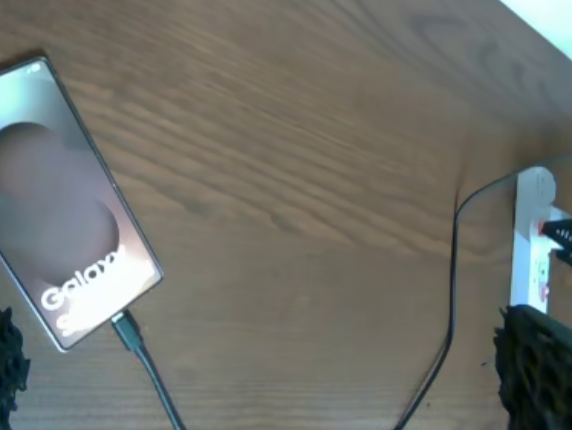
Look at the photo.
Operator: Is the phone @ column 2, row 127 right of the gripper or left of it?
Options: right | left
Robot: left
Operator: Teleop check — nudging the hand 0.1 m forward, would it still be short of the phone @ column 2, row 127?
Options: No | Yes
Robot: Yes
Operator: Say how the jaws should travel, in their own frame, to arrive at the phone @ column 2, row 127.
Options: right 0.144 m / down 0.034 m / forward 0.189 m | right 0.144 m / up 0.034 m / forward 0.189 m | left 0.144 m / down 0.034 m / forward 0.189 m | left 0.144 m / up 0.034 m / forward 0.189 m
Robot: left 0.144 m / down 0.034 m / forward 0.189 m
